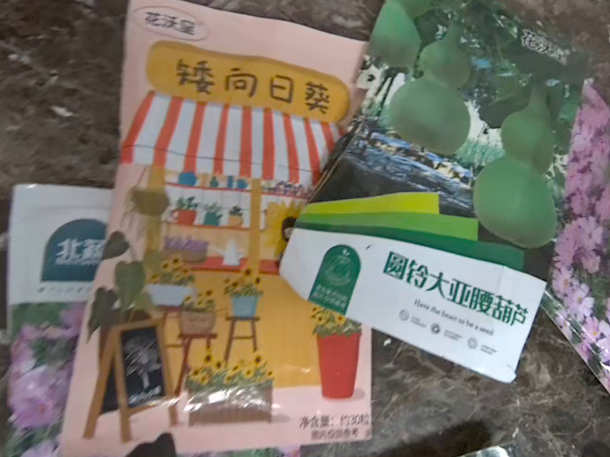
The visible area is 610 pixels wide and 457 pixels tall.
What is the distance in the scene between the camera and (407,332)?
0.186m

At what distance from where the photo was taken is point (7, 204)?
0.200m

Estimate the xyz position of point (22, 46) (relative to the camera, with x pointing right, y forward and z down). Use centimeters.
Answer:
(-11.5, 20.8, -7.2)

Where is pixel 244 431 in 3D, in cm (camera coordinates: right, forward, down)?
(-2.2, 18.7, 7.4)

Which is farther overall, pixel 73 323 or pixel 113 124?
pixel 113 124

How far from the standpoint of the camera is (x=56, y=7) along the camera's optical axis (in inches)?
8.32

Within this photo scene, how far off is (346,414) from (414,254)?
0.229ft

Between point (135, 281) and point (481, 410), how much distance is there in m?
0.160

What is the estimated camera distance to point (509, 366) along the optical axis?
190 millimetres

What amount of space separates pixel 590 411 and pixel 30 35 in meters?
0.303

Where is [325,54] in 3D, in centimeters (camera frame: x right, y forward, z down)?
(1.1, 22.0, -7.9)

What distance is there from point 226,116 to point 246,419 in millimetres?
118

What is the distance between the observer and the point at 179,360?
0.608 ft

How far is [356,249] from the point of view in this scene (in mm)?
195

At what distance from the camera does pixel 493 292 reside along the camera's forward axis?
0.190m

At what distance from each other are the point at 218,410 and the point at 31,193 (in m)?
0.106

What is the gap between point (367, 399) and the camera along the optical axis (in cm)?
20.0

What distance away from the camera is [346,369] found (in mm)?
201

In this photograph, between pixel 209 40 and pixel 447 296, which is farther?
pixel 209 40

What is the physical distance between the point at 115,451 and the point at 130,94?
12.6 cm
